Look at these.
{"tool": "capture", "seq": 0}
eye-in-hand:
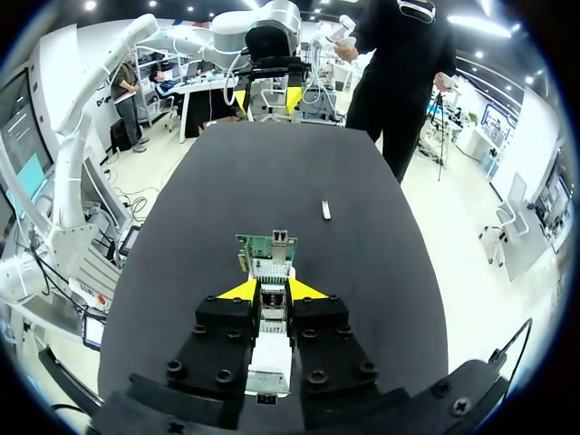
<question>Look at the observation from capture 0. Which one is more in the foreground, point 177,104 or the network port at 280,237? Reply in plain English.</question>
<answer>Of the network port at 280,237 and point 177,104, the one nearer the lens is the network port at 280,237.</answer>
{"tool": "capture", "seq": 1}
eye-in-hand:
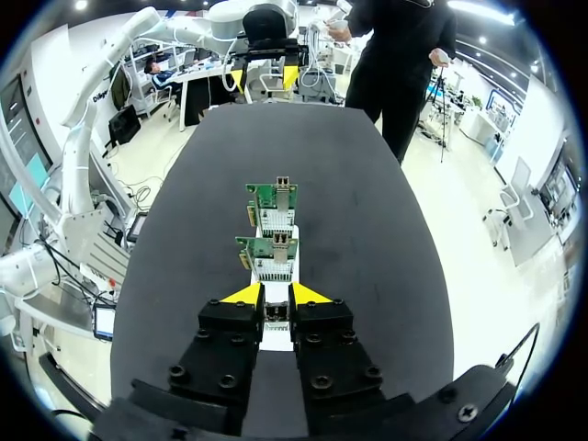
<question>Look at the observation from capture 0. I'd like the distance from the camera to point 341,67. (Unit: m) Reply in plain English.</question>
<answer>Relative to the camera, point 341,67 sits at a depth of 3.73 metres.</answer>
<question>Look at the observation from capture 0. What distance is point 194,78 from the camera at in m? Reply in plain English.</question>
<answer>The camera sees point 194,78 at a depth of 1.76 metres.</answer>
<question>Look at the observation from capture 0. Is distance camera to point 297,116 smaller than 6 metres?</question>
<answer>yes</answer>
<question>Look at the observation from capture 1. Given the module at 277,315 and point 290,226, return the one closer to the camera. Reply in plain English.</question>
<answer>In the depth comparison of the module at 277,315 and point 290,226, the closer one is the module at 277,315.</answer>
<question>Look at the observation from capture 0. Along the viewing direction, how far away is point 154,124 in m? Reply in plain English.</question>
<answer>From the lens, point 154,124 is about 2.74 metres away.</answer>
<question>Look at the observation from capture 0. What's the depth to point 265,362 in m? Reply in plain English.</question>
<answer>The range from the camera to point 265,362 is 0.21 metres.</answer>
